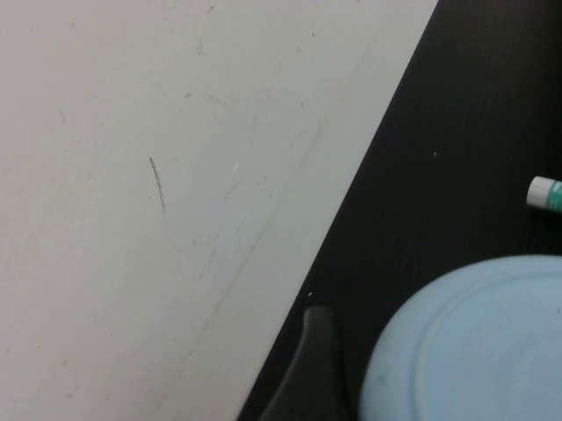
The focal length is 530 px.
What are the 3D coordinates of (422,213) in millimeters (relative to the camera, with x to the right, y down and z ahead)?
(119, -2, 457)

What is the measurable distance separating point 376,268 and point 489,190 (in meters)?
0.118

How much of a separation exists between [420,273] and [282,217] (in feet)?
0.382

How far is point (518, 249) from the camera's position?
397 mm

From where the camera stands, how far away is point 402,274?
0.416 m

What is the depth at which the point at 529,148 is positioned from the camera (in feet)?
1.531

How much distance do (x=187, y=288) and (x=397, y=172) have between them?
0.887 ft

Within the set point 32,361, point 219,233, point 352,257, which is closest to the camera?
point 32,361

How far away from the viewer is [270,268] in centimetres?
38.1

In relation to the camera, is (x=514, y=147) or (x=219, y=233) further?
(x=514, y=147)

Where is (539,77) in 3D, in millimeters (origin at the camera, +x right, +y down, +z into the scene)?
(255, -138, 536)

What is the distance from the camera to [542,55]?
56.5 cm

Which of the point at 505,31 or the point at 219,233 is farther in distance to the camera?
the point at 505,31

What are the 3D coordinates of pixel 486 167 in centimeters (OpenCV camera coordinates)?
(17.7, -4.2, 46.8)

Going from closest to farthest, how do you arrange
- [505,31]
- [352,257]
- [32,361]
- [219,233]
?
[32,361], [219,233], [352,257], [505,31]

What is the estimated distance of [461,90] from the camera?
567 millimetres

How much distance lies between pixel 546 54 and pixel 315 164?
0.311 meters

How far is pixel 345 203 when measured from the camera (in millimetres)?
492

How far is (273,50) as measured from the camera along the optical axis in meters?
0.351

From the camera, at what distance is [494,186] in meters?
0.449

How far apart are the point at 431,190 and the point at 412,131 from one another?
0.096m

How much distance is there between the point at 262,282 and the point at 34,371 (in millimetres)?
174
